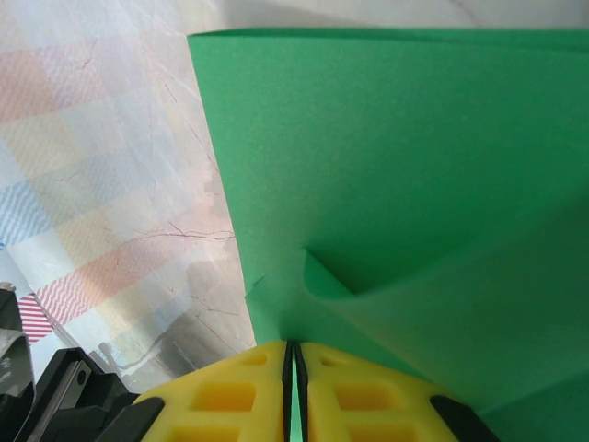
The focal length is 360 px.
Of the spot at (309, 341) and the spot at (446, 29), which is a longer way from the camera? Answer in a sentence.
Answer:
That's the spot at (309, 341).
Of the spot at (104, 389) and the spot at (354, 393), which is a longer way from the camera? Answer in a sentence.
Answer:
That's the spot at (104, 389).
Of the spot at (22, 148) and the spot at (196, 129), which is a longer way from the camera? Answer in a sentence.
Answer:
That's the spot at (22, 148).
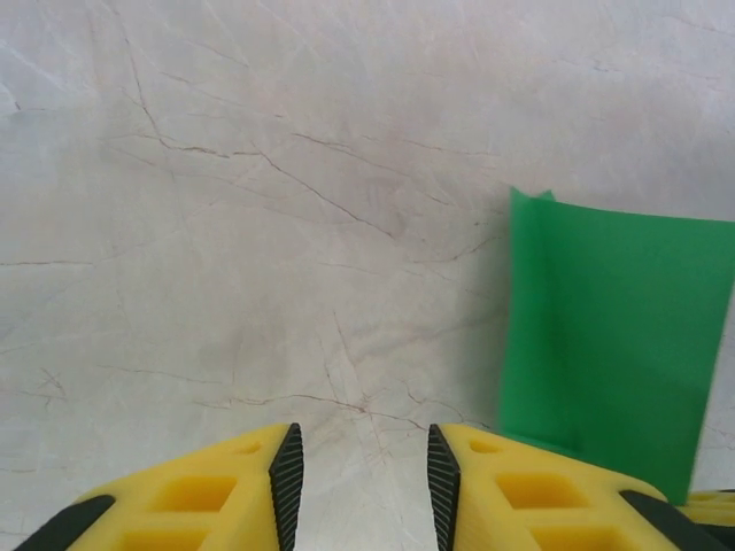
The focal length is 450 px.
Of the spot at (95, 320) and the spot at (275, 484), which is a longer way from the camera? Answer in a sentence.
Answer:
That's the spot at (95, 320).
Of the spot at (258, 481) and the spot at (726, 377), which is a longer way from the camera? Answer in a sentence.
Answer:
That's the spot at (726, 377).
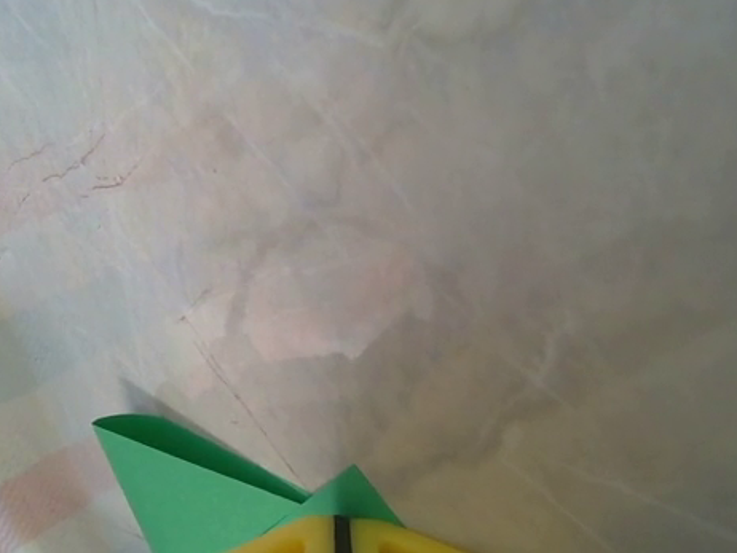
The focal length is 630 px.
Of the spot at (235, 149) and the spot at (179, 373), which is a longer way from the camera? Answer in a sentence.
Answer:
That's the spot at (179, 373).
